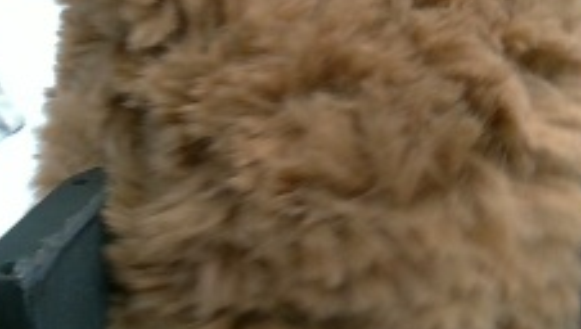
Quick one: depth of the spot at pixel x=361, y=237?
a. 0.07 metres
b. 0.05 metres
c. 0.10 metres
a

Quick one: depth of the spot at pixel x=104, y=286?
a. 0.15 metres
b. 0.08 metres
b

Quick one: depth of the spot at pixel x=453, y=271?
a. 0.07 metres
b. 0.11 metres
a

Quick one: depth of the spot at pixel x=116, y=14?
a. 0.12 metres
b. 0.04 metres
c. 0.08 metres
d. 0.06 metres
c

